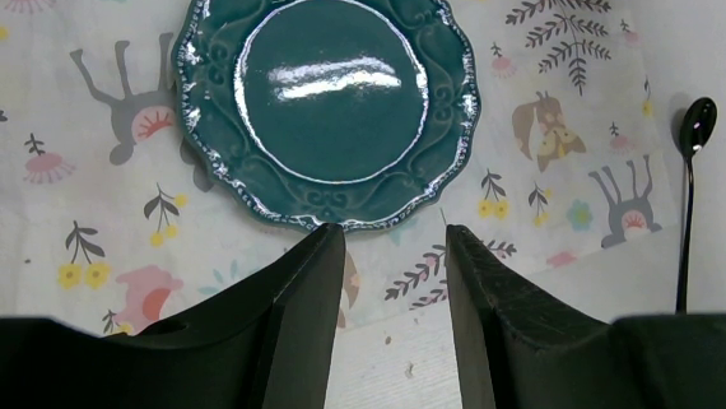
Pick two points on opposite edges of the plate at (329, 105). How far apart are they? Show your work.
Actual span ≈ 20.0 cm
Edge pixels: (180, 83), (475, 83)
Apparent span = 475 - 180 = 295 px
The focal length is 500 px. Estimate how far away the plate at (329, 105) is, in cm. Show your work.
Depth = focal length × actual span / apparent span = 500 × 20.0 / 295 = 33.9 cm
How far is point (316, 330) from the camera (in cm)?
10.8
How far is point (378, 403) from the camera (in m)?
0.346
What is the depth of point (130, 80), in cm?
30.2
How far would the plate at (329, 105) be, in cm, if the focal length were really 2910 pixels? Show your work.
Depth = focal length × actual span / apparent span = 2910 × 20.0 / 295 = 197.3 cm
